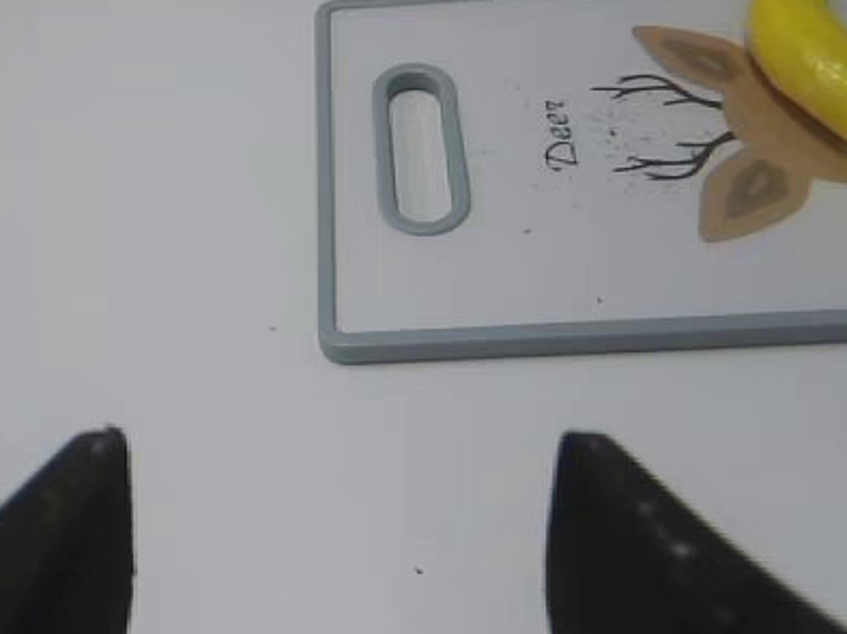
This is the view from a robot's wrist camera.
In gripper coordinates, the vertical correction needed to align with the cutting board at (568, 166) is 0.07m down.
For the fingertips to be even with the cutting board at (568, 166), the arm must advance 0.35m.
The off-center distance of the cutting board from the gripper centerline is 0.11m right.
